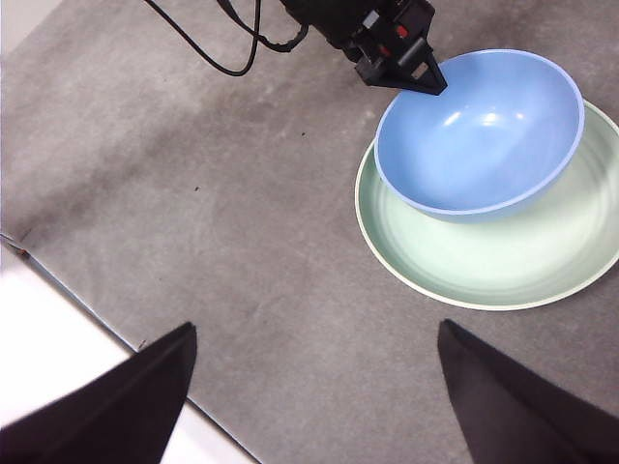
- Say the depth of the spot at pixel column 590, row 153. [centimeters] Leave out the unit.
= 33.2
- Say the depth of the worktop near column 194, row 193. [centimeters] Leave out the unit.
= 44.1
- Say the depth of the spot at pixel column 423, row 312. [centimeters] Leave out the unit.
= 32.5
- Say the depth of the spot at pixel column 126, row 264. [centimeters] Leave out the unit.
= 42.7
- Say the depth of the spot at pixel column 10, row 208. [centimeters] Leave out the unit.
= 51.5
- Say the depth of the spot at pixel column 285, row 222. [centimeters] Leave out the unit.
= 39.5
